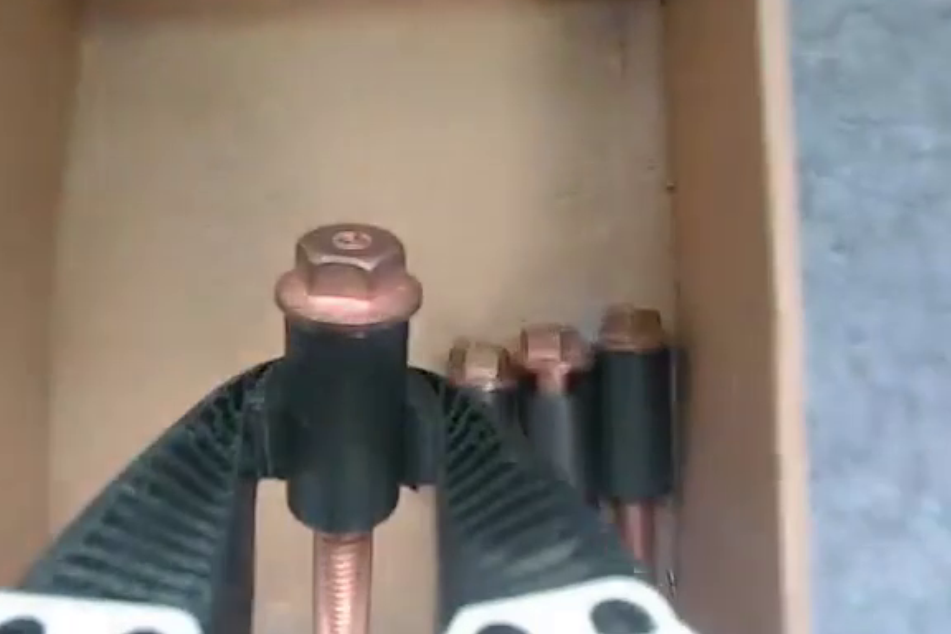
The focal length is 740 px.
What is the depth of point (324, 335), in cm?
10.4
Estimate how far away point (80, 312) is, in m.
0.224
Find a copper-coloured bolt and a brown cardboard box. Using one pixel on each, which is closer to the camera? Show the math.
Copper-coloured bolt: at (552, 350), depth ≈ 18.4 cm
Brown cardboard box: at (527, 76), depth ≈ 21.2 cm
Depths: 18.4 < 21.2
Closer to the camera: copper-coloured bolt
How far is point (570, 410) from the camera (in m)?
0.183
